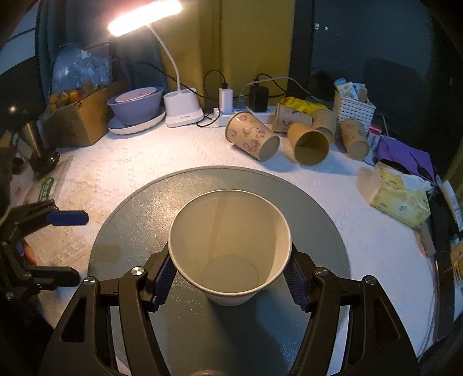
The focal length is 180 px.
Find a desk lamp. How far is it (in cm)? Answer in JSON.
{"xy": [184, 110], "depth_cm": 43.3}
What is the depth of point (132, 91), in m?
0.415
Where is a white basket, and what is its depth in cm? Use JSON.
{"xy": [344, 107], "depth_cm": 32.4}
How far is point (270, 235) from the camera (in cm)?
11.9
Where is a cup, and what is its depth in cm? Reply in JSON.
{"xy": [245, 131], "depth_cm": 28.8}
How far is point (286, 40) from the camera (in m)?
0.305
